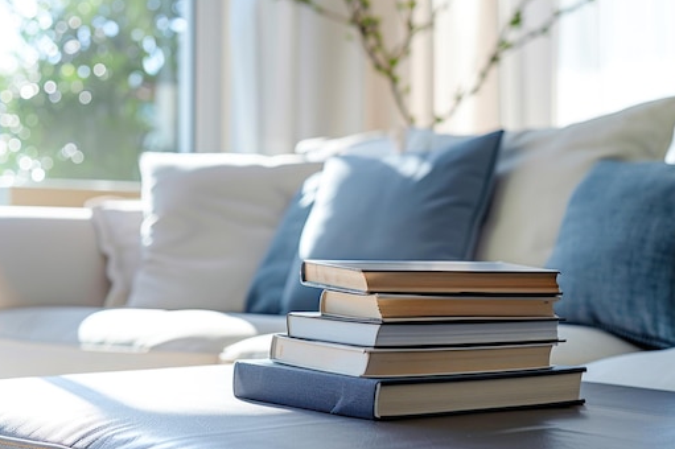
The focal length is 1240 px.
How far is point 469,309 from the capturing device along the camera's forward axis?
119 cm

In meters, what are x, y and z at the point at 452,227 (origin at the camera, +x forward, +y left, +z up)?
(2.53, -0.23, -0.01)

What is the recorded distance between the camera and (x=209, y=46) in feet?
13.9

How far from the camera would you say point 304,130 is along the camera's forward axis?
162 inches

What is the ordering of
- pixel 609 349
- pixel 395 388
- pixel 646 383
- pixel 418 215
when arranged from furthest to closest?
1. pixel 418 215
2. pixel 609 349
3. pixel 646 383
4. pixel 395 388

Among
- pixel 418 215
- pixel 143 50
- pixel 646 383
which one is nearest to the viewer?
pixel 646 383

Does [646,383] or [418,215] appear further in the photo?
[418,215]

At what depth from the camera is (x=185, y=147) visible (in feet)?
13.9

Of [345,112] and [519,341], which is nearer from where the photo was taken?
[519,341]

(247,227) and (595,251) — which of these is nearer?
(595,251)

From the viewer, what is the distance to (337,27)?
4221mm

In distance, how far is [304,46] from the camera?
13.6 ft

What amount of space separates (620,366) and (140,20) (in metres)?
2.76

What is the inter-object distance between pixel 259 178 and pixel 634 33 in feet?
4.59

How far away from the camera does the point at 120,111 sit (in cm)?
405

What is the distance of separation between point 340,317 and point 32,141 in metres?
2.80

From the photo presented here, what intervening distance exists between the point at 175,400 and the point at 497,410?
0.32 metres

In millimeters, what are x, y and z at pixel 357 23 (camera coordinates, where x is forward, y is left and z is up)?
(4037, -65, 659)

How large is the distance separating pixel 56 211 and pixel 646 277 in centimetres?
150

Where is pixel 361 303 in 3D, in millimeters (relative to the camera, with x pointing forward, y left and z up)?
(1175, -23, -75)

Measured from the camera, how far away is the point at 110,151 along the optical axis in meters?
4.02

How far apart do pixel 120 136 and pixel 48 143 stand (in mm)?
273

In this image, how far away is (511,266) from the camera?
4.19 ft
